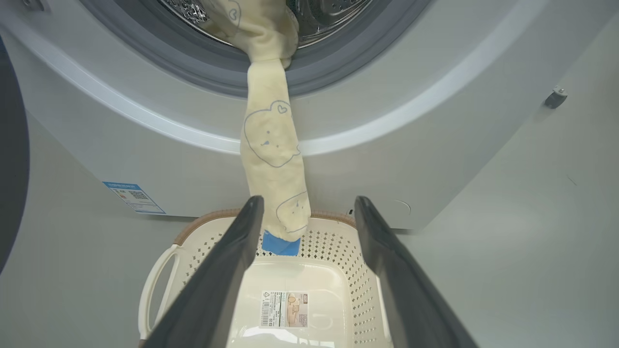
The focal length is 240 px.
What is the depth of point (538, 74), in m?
0.207
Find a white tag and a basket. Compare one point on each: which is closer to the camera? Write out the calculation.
White tag: pixel (284, 308), depth ≈ 38.4 cm
Basket: pixel (327, 273), depth ≈ 42.7 cm
Comparison: 38.4 < 42.7
Closer: white tag
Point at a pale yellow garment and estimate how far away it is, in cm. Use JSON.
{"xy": [257, 23], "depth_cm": 23.6}
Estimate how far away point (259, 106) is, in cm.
24.3
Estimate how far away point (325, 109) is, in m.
0.275
